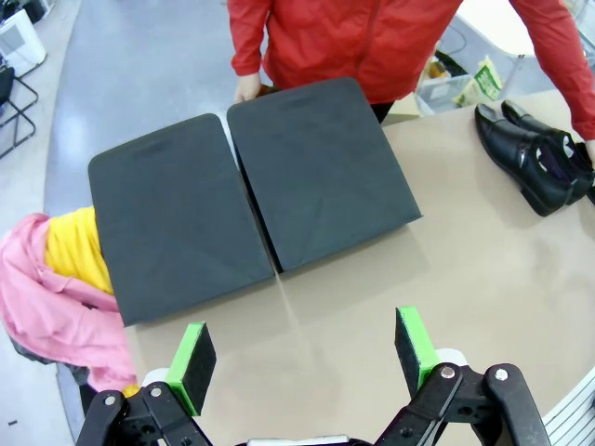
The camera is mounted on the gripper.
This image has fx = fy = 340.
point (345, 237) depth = 17.6 in
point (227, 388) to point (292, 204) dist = 10.6 in
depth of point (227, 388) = 16.5 in
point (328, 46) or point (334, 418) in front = point (334, 418)
